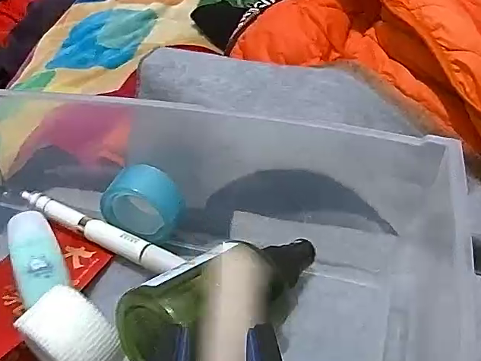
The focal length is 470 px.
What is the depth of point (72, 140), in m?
0.23
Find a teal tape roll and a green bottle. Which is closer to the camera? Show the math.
Teal tape roll: pixel (141, 202), depth ≈ 22.4 cm
Green bottle: pixel (171, 298), depth ≈ 14.2 cm
Compare the depths: 14.2 < 22.4
Closer to the camera: green bottle
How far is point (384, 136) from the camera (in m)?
0.18
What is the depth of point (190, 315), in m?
0.14
